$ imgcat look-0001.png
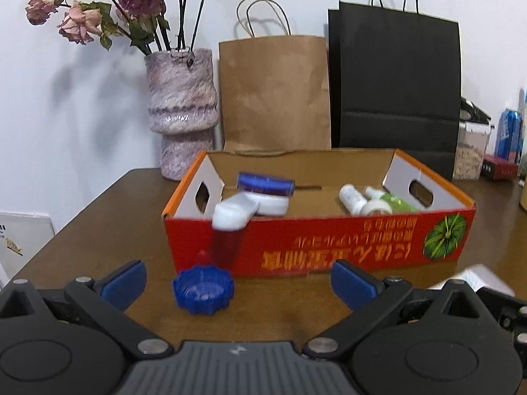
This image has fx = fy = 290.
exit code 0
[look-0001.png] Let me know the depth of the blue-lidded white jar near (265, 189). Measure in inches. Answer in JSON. {"answer_in": 11.9}
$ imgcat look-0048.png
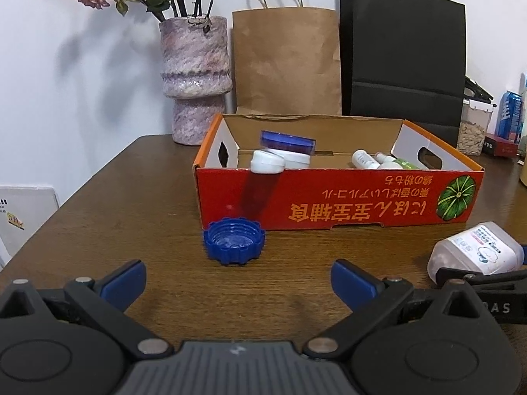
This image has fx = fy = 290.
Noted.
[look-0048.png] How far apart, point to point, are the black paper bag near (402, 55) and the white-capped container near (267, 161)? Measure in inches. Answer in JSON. {"answer_in": 16.2}
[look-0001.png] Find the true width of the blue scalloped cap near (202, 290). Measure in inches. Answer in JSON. {"answer_in": 2.1}
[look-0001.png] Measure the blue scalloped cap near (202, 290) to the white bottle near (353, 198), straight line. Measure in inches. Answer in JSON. {"answer_in": 9.4}
